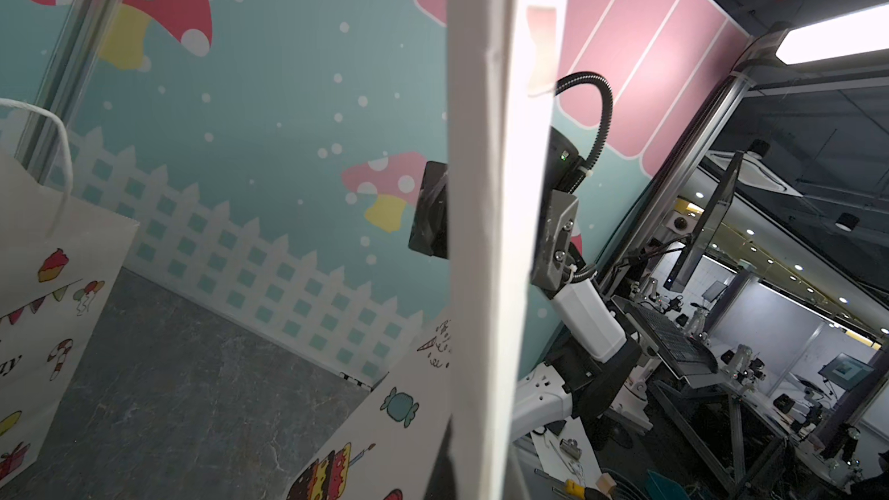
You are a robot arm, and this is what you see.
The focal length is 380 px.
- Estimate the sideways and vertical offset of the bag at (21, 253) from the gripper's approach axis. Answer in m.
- Left 0.308 m / down 0.053 m
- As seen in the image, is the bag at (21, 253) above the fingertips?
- Yes
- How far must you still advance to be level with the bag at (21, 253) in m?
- 0.161 m
